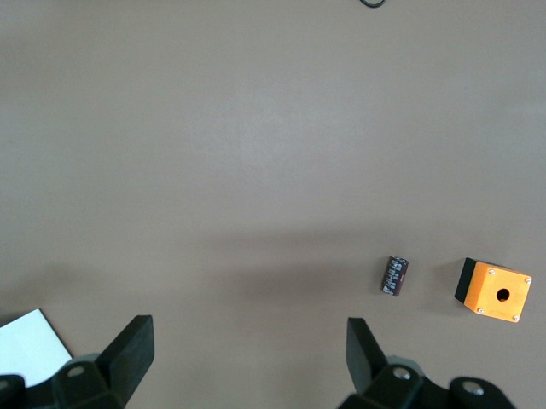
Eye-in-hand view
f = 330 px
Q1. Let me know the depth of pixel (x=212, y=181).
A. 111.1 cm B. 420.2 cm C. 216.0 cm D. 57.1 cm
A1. D

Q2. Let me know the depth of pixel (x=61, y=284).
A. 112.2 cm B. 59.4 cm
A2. B

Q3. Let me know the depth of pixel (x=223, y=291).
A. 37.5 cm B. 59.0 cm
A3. B

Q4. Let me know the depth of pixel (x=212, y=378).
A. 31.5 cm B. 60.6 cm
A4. B

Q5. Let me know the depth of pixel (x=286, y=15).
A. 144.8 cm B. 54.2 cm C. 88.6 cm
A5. B

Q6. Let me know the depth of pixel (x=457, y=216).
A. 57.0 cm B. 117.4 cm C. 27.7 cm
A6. A

